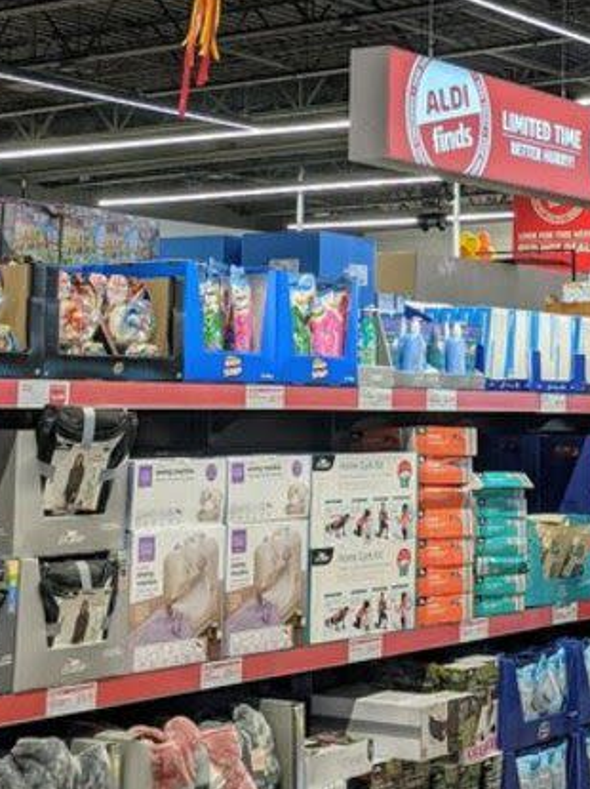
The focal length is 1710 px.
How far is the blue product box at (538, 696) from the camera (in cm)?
501.2
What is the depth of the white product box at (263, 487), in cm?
410.5
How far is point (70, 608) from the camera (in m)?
3.54
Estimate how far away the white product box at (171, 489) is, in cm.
382.8
